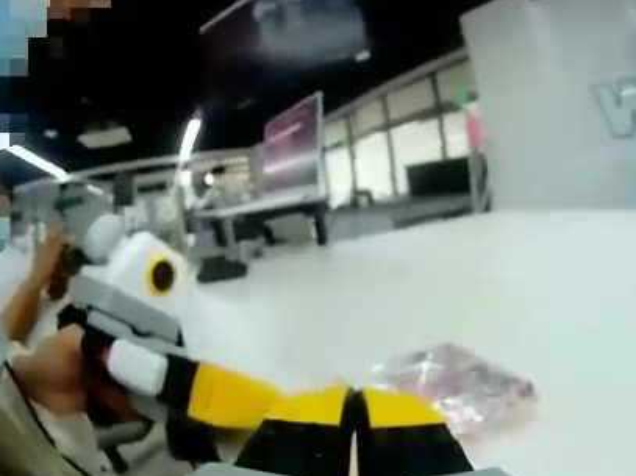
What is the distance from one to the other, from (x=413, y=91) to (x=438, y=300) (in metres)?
4.388

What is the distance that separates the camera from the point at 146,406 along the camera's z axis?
15.1 cm

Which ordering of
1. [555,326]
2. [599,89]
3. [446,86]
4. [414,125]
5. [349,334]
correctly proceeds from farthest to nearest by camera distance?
[414,125] > [446,86] > [599,89] > [349,334] > [555,326]

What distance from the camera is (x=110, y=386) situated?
160 mm

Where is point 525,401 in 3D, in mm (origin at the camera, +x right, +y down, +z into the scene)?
(104, 85, 130)

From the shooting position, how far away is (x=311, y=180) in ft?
2.562

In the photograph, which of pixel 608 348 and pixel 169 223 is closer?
pixel 608 348

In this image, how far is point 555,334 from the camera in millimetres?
198

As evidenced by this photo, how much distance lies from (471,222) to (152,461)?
134.3cm

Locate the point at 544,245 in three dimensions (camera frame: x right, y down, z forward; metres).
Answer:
(0.400, 0.015, 0.488)

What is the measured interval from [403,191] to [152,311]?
4.525 metres

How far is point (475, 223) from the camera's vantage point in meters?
0.924

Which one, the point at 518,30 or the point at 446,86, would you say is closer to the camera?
the point at 518,30

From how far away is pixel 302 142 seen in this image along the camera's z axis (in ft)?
2.701

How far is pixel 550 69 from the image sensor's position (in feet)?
6.526

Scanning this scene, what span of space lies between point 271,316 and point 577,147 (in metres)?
2.787

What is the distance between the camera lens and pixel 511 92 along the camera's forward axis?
233.3 cm

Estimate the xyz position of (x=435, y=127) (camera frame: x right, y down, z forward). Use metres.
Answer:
(1.479, -1.424, 3.872)

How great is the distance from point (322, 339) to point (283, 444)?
8.55 inches

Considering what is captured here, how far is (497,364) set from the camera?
0.185m

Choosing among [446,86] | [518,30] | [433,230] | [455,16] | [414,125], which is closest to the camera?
[433,230]

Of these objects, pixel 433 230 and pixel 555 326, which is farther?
pixel 433 230

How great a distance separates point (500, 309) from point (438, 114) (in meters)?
4.101
